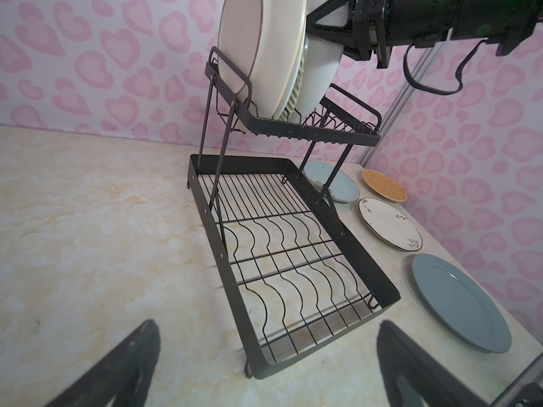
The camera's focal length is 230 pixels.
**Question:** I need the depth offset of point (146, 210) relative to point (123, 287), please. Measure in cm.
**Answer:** 11.2

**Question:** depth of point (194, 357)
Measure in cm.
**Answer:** 29.6

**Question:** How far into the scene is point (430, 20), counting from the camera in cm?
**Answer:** 21.5

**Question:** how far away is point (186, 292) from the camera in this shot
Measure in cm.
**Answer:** 35.1

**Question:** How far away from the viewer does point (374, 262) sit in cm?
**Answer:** 44.7

